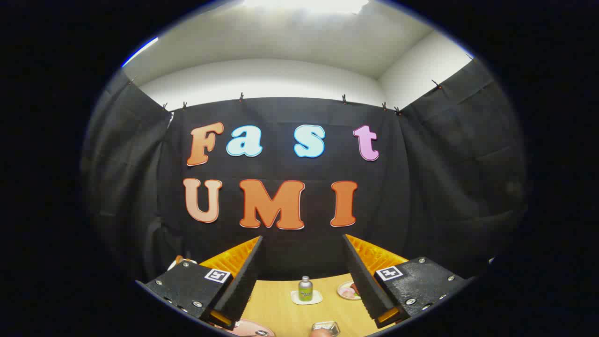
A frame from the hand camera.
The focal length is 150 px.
The spot at pixel (x=207, y=258) sits 71.1 centimetres from the camera.
By my estimate, the spot at pixel (x=344, y=104) is 104.7 centimetres from the camera.
Seen from the camera, the spot at pixel (x=226, y=270) lies at a depth of 7.7 centimetres.
The nearer to the camera, of the spot at pixel (x=257, y=105) and the spot at pixel (x=373, y=81), is the spot at pixel (x=257, y=105).
